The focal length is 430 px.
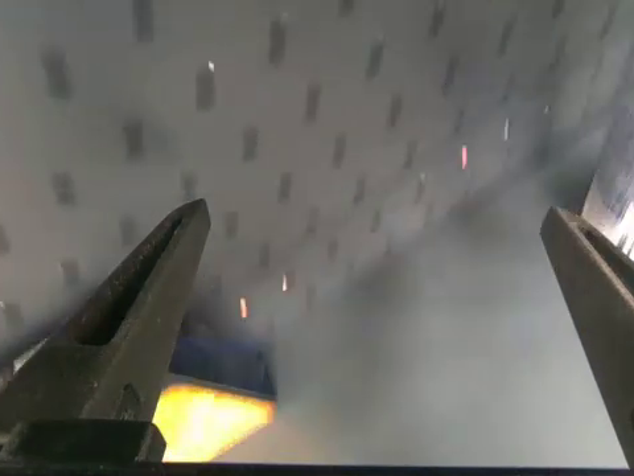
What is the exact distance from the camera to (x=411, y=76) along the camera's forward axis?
0.153 m

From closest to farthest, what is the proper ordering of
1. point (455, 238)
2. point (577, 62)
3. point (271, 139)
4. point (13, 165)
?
point (13, 165) < point (271, 139) < point (577, 62) < point (455, 238)

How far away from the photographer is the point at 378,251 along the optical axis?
22.3 centimetres

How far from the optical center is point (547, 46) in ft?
0.559

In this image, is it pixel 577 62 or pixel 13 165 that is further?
pixel 577 62

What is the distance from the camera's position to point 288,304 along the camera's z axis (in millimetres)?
224

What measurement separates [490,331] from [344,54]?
0.143 m

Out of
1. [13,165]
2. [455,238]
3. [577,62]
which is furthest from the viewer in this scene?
[455,238]

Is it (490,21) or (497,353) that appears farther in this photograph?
(497,353)

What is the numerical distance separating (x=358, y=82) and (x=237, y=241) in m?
0.078

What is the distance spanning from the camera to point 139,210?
148 mm

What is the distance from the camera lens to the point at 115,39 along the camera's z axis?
0.359 feet

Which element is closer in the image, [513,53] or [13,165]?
[13,165]

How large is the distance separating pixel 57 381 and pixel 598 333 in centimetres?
10.8

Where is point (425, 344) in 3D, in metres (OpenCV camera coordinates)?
(0.054, 0.052, 0.211)

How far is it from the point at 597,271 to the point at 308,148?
101 millimetres

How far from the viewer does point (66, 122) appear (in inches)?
4.68

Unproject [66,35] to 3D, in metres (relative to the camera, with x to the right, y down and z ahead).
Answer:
(-0.059, -0.048, 0.105)

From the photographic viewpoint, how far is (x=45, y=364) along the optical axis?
75 millimetres

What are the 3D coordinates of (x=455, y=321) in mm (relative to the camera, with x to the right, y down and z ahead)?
(69, 41, 211)

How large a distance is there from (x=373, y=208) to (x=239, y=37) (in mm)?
99

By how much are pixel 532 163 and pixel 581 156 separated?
0.090 feet

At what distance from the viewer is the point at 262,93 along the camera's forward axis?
0.135 meters
